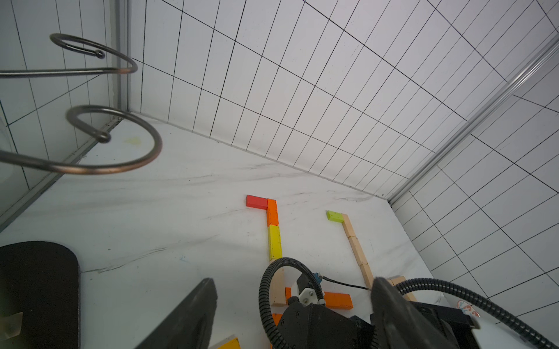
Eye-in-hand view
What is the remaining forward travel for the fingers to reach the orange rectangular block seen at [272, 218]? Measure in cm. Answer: Estimated 36.4 centimeters.
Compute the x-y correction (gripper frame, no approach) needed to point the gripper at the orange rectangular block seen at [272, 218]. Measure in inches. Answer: You'd move 1.8 inches left and 9.9 inches down.
